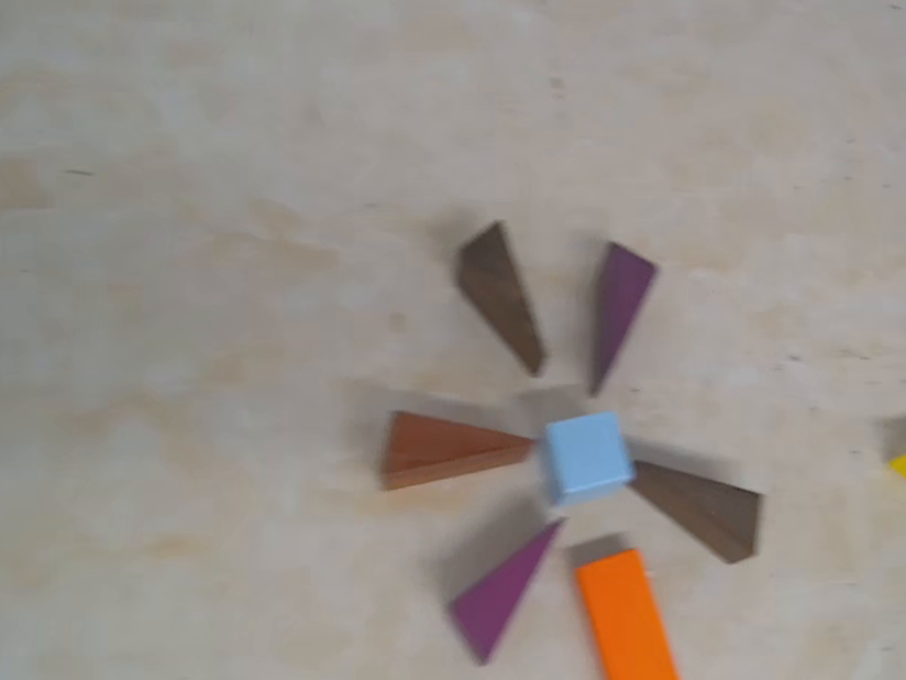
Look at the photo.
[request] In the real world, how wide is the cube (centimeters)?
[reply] 3.6 cm
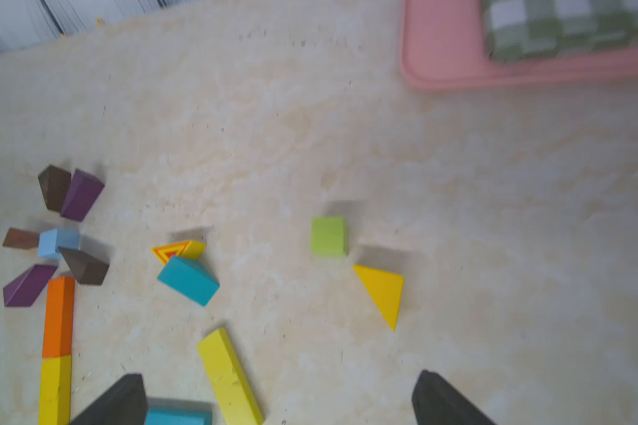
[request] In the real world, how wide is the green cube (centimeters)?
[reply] 3.2 cm
